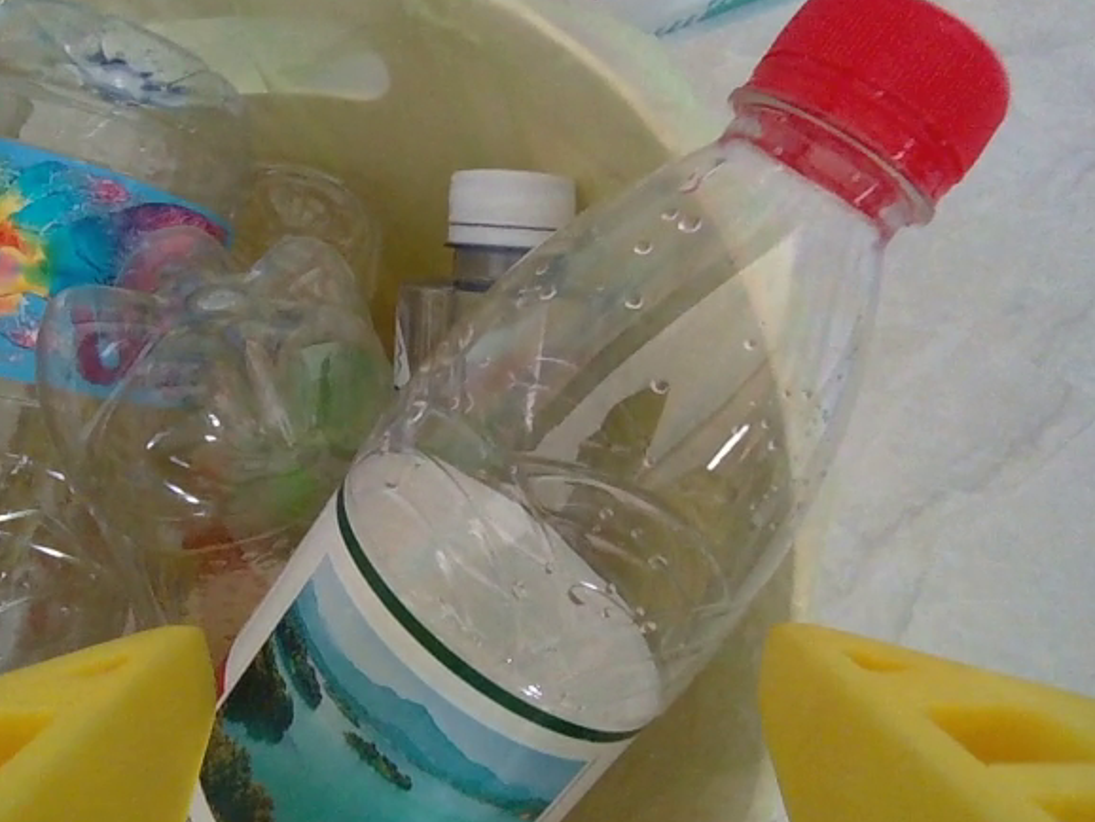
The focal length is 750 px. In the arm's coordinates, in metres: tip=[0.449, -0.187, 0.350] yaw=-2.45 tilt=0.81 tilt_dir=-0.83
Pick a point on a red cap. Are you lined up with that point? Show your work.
Red cap: pixel (887, 89)
Going straight down, the gripper lands at: (486, 663)
Offset right in the image ≈ 0.054 m
Offset up in the image ≈ 0.068 m
Image right, in the arm's axes = (cos(yaw), sin(yaw)) = (cos(-2.45), sin(-2.45)) = (-0.770, -0.638)
Image up, in the arm's axes = (-sin(yaw), cos(yaw)) = (0.638, -0.770)
Move = offset right * image right + offset up * image up = 0.054 * (-0.770, -0.638) + 0.068 * (0.638, -0.770) = (0.002, -0.087) m
Target = tip + move = (0.449, -0.187) + (0.002, -0.087) = (0.451, -0.274) m
Distance to move = sqrt(0.002^2 + (-0.087)^2) = 0.087 m
Lined up (within 0.02 m)? 0.087 >= 0.02, so no
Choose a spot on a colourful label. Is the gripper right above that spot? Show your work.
Colourful label: pixel (16, 249)
Going straight down, the gripper lands at: (486, 663)
Offset right in the image ≈ -0.096 m
Offset up in the image ≈ 0.078 m
Image right, in the arm's axes = (cos(yaw), sin(yaw)) = (cos(-2.45), sin(-2.45)) = (-0.770, -0.638)
Image up, in the arm's axes = (-sin(yaw), cos(yaw)) = (0.638, -0.770)
Move = offset right * image right + offset up * image up = -0.096 * (-0.770, -0.638) + 0.078 * (0.638, -0.770) = (0.124, 0.001) m
Target = tip + move = (0.449, -0.187) + (0.124, 0.001) = (0.573, -0.186) m
Distance to move = sqrt(0.124^2 + 0.001^2) = 0.124 m
Lined up (within 0.02 m)? 0.124 >= 0.02, so no
